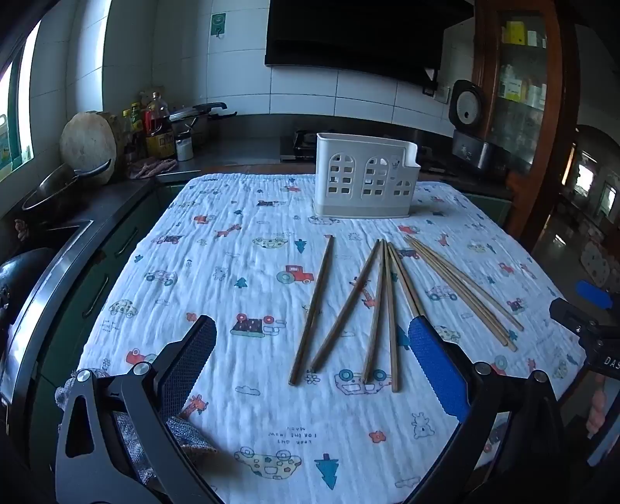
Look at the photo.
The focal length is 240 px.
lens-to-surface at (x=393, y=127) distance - 113 centimeters.
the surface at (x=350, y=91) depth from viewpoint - 101 centimeters.
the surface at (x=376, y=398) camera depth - 18 centimeters.
